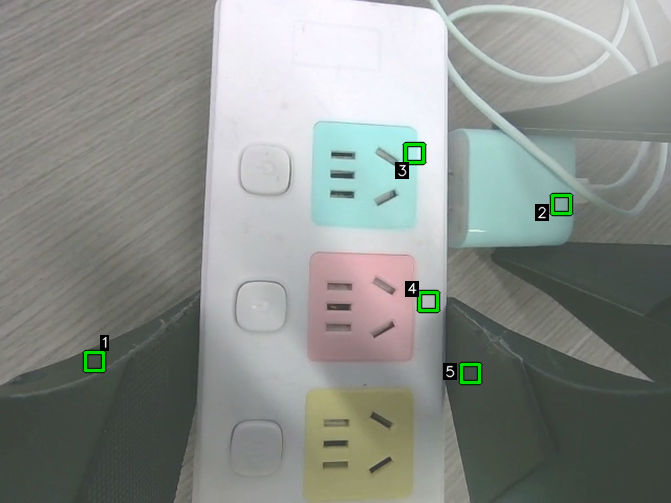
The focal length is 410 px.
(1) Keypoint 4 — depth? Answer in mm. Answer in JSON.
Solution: {"estimate_mm": 130}
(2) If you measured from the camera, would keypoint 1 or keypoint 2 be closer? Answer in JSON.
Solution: {"estimate": "keypoint 1"}
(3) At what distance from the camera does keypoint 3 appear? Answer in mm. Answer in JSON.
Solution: {"estimate_mm": 131}
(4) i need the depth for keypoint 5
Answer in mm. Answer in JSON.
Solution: {"estimate_mm": 115}
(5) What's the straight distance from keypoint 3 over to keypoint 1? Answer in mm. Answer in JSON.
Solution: {"estimate_mm": 103}
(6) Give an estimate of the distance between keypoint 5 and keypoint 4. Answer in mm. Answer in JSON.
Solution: {"estimate_mm": 25}
